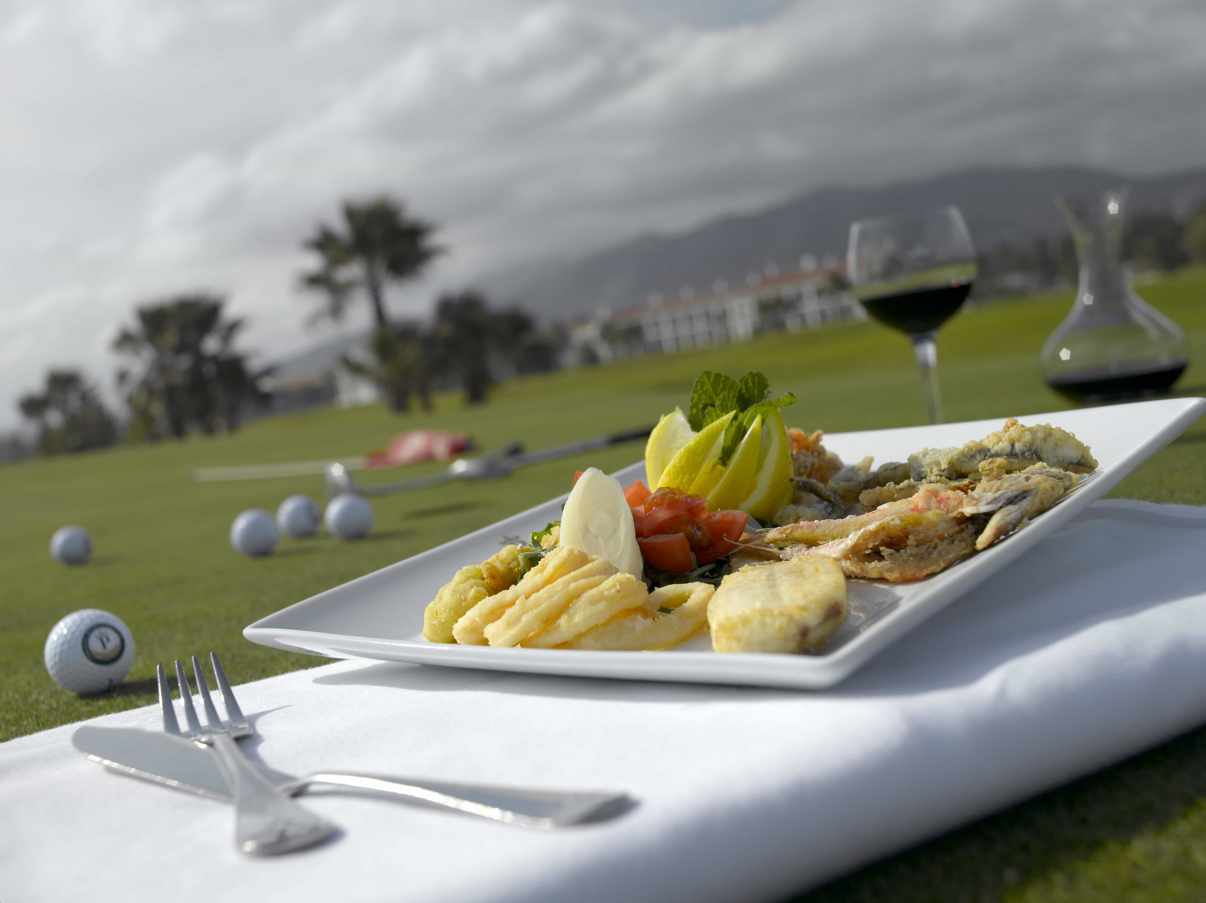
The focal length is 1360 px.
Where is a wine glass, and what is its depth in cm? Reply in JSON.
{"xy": [914, 279], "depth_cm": 91.7}
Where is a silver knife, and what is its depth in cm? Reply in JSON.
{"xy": [462, 797], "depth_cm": 50.9}
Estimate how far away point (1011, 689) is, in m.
0.523
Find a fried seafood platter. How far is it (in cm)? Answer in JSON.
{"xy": [747, 532], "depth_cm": 68.1}
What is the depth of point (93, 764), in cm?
58.4
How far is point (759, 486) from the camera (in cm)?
72.0
